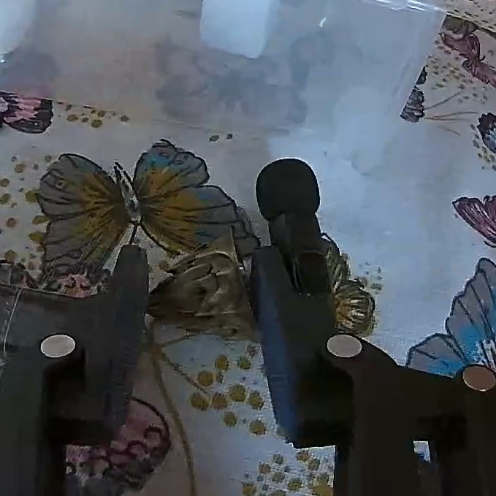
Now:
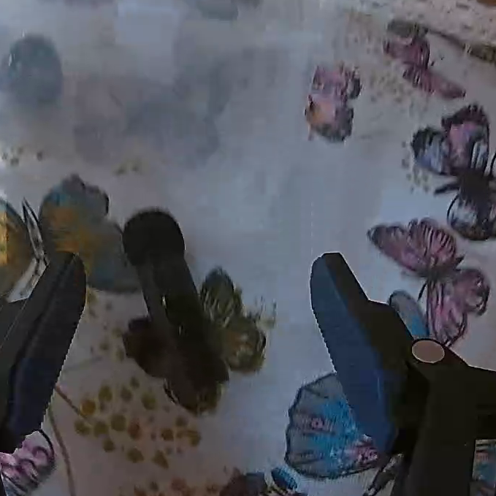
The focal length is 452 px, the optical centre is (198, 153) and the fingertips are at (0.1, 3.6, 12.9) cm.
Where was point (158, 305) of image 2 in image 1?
[284, 267]
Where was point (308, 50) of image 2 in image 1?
[417, 22]
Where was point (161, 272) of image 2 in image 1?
[297, 227]
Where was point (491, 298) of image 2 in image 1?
out of view
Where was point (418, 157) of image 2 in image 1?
[485, 139]
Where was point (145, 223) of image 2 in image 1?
[285, 170]
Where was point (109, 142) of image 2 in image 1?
[197, 109]
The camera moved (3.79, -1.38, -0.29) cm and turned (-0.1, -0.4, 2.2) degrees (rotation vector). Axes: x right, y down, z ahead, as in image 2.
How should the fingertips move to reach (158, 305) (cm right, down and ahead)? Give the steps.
Match in image 1: (284, 267)
Lens distortion: small
Corrected for the turn = (284, 267) rotated by (0.1, 0.4, -2.2) degrees = (292, 263)
Disparity in x = 292 - 158 = 134 px
Pixels from centre = 292 - 198 = 94 px
Depth = (focal length * move right - pixels from centre * move ahead) / disparity = (452 * 3.79 - 94 * (-0.29)) / 134 = (1713.08 - (-27.26)) / 134 = 1740.34 / 134 = 13.0 cm
Right of the camera ~ -1.2 cm
Down from the camera ~ 4.6 cm
Offset = (right, down, depth) - fingertips = (-1.2, 4.6, 13.0) - (0.1, 3.6, 12.9) = (-1.3, 1.0, 0.1) cm
Between the fingers? yes
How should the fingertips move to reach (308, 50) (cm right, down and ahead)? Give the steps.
Match in image 1: (417, 22)
Lens distortion: too large to triangulate
Estimated depth ~ 11.7 cm
Right of the camera ~ 3.0 cm
Down from the camera ~ -2.8 cm
Offset = (right, down, depth) - fingertips = (3.0, -2.8, 11.7) - (0.1, 3.6, 12.9) = (2.9, -6.4, -1.2) cm
Between the fingers? no
